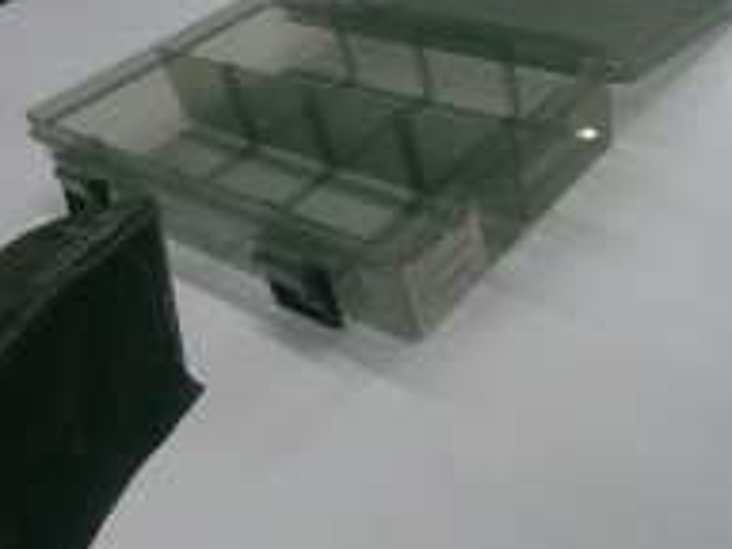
I want to know how far the point at <691, 306> is from the camera. Use millimetres. Just the number.

238

The point at <93, 184> and the point at <589, 341>: which is further from the camera?

point at <93, 184>

Tell me the distance between the camera and the point at <386, 417>. Use millimetres. Just the number.

239

